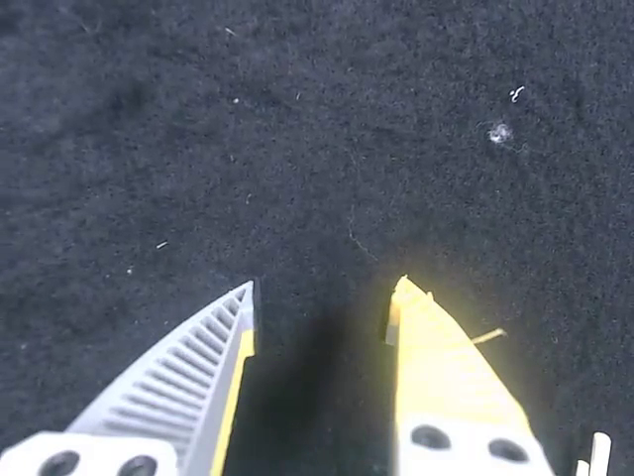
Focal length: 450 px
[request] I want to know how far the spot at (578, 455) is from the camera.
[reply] Estimated at 19.7 centimetres.
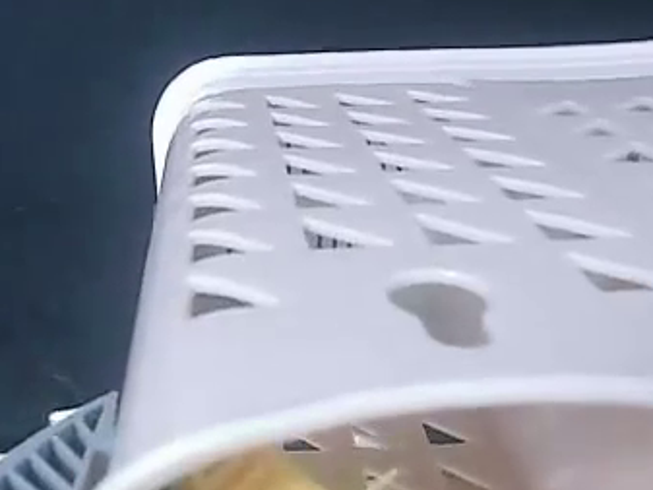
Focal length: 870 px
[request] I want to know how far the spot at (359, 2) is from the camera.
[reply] Estimated at 23.4 centimetres.
